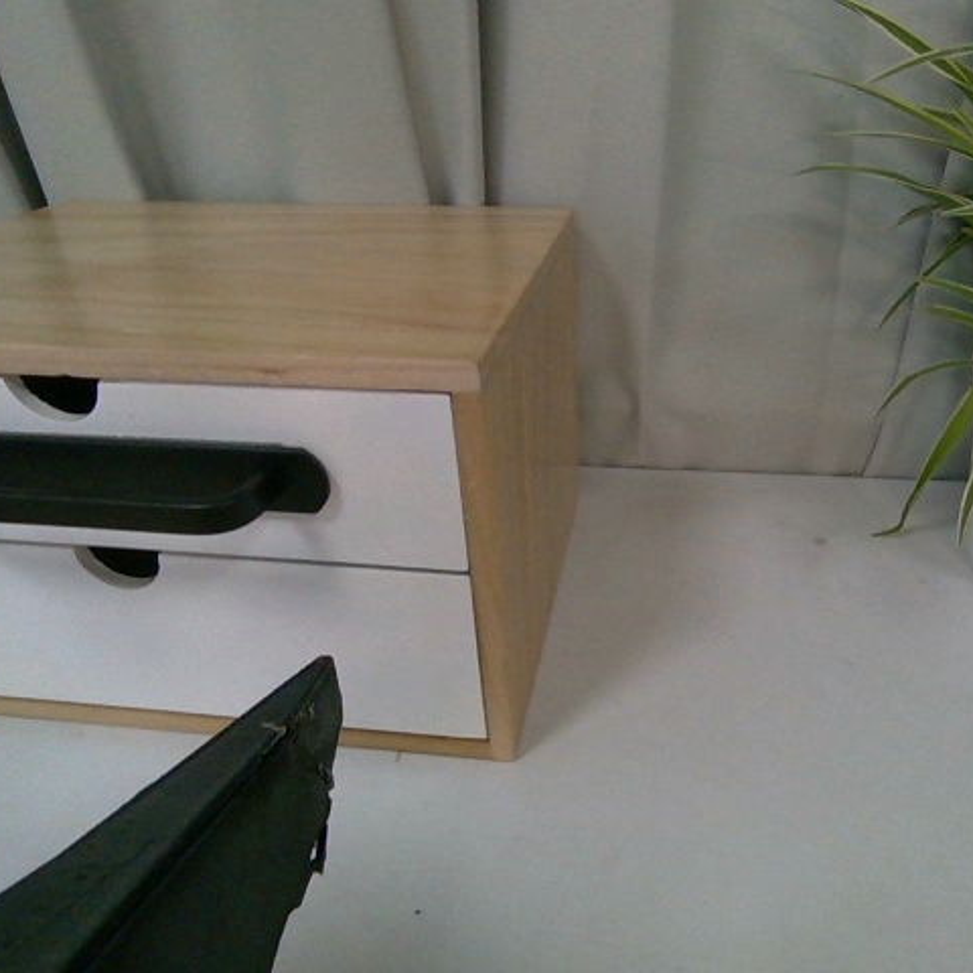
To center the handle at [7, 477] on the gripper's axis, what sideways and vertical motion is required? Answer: The in-plane displacement from the gripper axis to the handle at [7, 477] amounts to 23.2 cm to the left and 7.7 cm down.
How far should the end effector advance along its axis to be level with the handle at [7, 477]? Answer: It's 19.1 cm.
